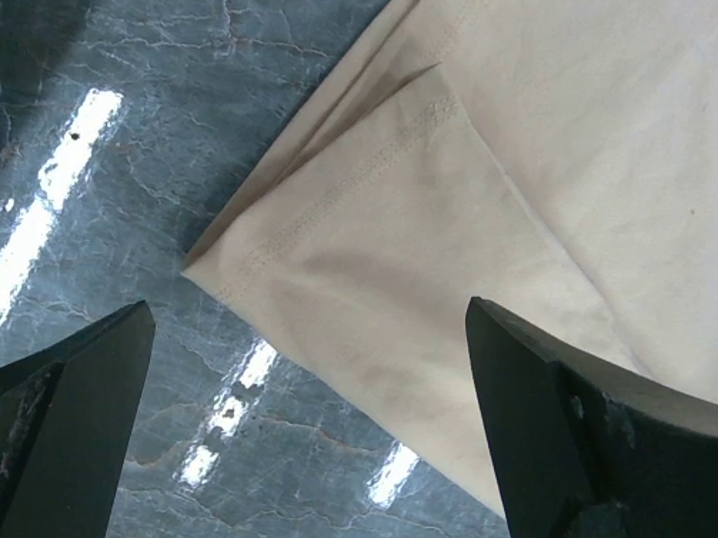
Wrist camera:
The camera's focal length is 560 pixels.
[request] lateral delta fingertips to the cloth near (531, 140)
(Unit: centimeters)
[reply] right: 9.7cm
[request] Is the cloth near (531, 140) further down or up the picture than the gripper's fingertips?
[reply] up
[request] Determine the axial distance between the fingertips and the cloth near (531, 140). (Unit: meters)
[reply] about 0.109m
